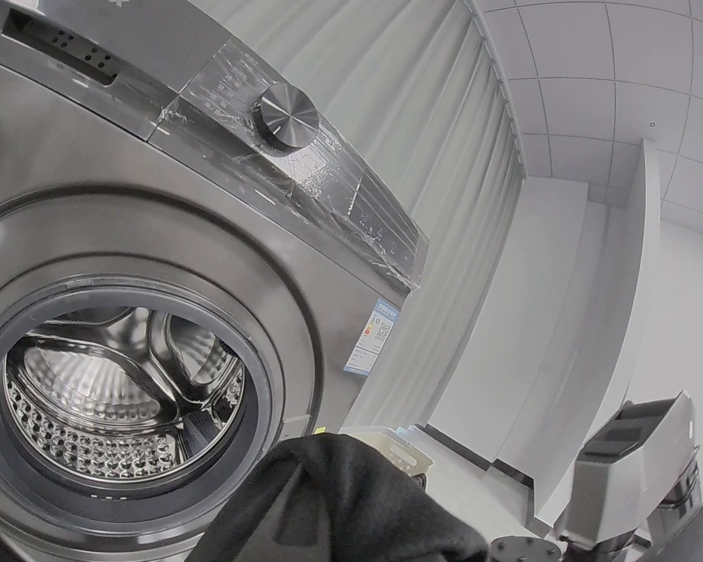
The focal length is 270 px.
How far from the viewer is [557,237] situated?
2.171m

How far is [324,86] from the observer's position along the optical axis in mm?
810

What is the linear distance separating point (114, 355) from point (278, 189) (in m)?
0.463

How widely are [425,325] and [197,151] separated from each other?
1645mm

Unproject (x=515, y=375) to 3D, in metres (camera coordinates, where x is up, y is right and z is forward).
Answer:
(-0.784, 1.434, 2.009)

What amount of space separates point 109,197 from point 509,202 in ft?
9.146

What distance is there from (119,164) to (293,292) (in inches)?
7.82

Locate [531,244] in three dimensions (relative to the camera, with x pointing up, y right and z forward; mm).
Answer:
(373, 1719, 2278)

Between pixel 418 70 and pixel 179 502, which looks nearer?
pixel 179 502

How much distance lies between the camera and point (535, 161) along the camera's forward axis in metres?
2.295

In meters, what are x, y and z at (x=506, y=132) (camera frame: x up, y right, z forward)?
(1.283, 1.331, 1.955)

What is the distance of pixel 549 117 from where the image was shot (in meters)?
1.766

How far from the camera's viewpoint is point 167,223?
18.5cm

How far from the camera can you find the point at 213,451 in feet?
1.037

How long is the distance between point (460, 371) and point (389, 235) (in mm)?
2292

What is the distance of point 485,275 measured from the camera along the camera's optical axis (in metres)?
2.230

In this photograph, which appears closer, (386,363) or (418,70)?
(418,70)

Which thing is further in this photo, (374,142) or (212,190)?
(374,142)

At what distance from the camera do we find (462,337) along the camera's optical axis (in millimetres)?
2247

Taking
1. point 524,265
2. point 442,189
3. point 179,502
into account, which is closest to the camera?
point 179,502

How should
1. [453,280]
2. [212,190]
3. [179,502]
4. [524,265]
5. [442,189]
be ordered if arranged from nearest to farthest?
[212,190]
[179,502]
[442,189]
[453,280]
[524,265]

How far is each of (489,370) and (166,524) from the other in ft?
8.067

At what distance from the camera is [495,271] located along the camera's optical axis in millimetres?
2396
